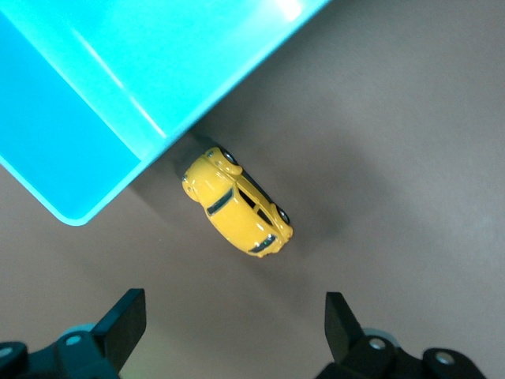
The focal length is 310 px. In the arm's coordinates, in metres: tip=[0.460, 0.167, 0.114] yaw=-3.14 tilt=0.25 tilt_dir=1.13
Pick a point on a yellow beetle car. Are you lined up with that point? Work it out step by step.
Yellow beetle car: at (237, 203)
Where the gripper would land: (254, 234)
Offset right in the picture ≈ -0.013 m
Offset up in the picture ≈ 0.027 m
Picture right, in the arm's axes = (cos(yaw), sin(yaw)) = (cos(-3.14), sin(-3.14)) = (-1.000, -0.002)
Picture up, in the arm's axes = (-sin(yaw), cos(yaw)) = (0.002, -1.000)
Move = offset right × picture right + offset up × picture up = -0.013 × (-1.000, -0.002) + 0.027 × (0.002, -1.000) = (0.013, -0.027) m
Target = tip + move = (0.460, 0.167) + (0.013, -0.027) = (0.473, 0.140) m
Distance to move = √(0.013² + (-0.027)²) = 0.030 m
Lined up (within 0.02 m)? 0.030 ≥ 0.02, so no
